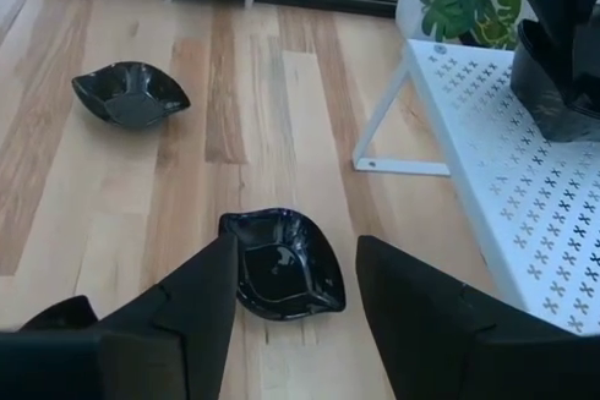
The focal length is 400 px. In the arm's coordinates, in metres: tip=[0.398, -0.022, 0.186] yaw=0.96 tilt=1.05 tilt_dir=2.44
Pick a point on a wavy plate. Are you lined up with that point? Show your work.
Wavy plate: pixel (282, 262)
Spot straight below the gripper: (229, 399)
Offset right in the image ≈ 0.033 m
Offset up in the image ≈ 0.088 m
Image right, in the arm's axes = (cos(yaw), sin(yaw)) = (cos(0.96), sin(0.96)) = (0.574, 0.819)
Image up, in the arm's axes = (-sin(yaw), cos(yaw)) = (-0.819, 0.574)
Move = offset right × image right + offset up × image up = 0.033 × (0.574, 0.819) + 0.088 × (-0.819, 0.574) = (-0.053, 0.078) m
Goal = tip + move = (0.398, -0.022) + (-0.053, 0.078) = (0.345, 0.056) m
Length of the move = √((-0.053)² + 0.078²) = 0.094 m
Lined up (within 0.02 m)? 0.094 ≥ 0.02, so no
